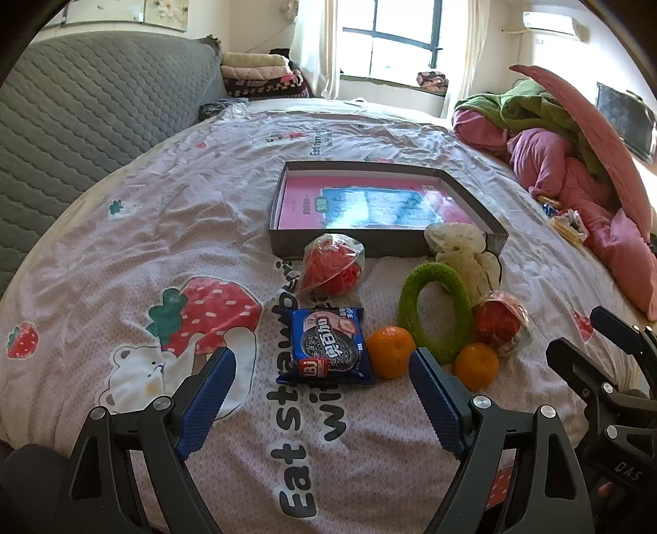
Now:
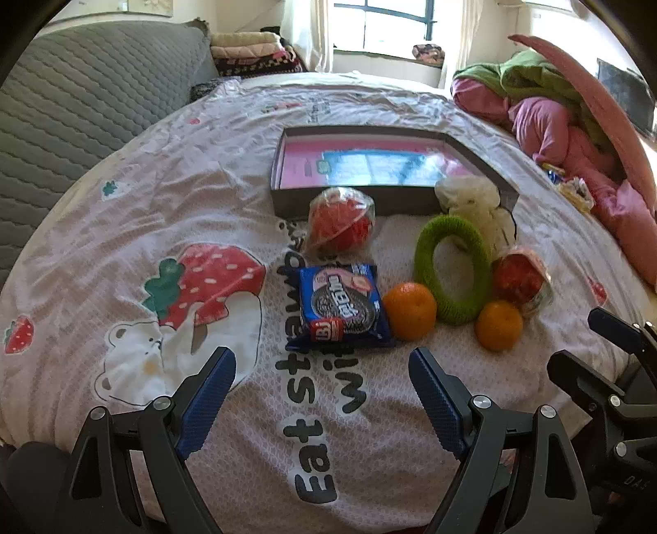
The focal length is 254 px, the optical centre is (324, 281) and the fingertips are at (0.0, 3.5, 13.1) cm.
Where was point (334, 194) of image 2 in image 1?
[327, 241]
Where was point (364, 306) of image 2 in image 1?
[348, 348]
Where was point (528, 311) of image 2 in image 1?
[505, 352]
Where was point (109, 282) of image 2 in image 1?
[114, 305]
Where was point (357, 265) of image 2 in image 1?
[345, 308]
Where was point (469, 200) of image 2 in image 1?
[454, 246]
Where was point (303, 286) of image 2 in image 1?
[294, 327]
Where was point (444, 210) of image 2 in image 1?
[433, 252]
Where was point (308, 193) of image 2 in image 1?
[305, 234]
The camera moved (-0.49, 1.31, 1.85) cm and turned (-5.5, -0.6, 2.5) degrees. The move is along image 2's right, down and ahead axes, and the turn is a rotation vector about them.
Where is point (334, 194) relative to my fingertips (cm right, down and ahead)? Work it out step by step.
Match in image 1: (327, 241)
Lens distortion: too large to triangulate
Depth by eye: about 18.5 cm
Right of the camera: about 0.8 cm
Down from the camera: about -6.6 cm
From the fingertips = (right, down, depth) - fingertips = (0.8, -6.6, 18.5) - (0.0, 3.5, 13.1) = (0.8, -10.1, 5.4) cm
Would closing now pinch that exact spot? no
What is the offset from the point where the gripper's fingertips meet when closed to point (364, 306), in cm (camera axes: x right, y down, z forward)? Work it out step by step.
Match in image 1: (348, 348)
Lens distortion: too large to triangulate
Depth by eye: about 15.9 cm
Right of the camera = (x - centre x) * depth / focal length = (364 - 324) * 15.9 / 254 = 2.5 cm
Down from the camera = (y - centre y) * depth / focal length = (306 - 281) * 15.9 / 254 = 1.6 cm
From the fingertips = (right, down, depth) - fingertips = (2.5, 1.6, 15.9) - (0.0, 3.5, 13.1) = (2.5, -1.9, 2.8) cm
Would closing now pinch that exact spot? no
